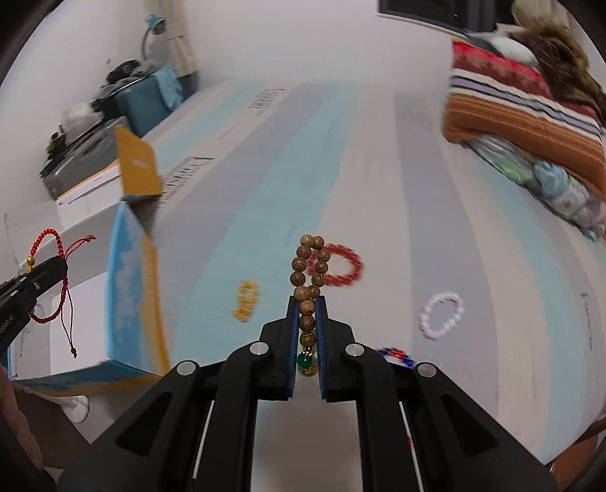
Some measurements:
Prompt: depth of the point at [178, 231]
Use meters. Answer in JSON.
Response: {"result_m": 0.371}

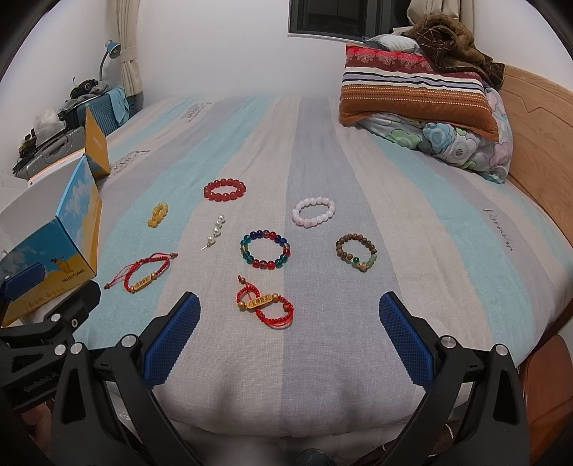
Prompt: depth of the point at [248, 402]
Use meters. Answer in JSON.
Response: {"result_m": 0.151}

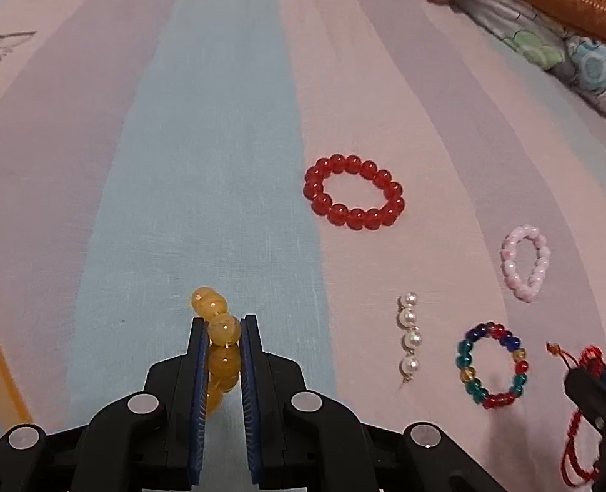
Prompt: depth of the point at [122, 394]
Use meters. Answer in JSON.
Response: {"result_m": 0.173}

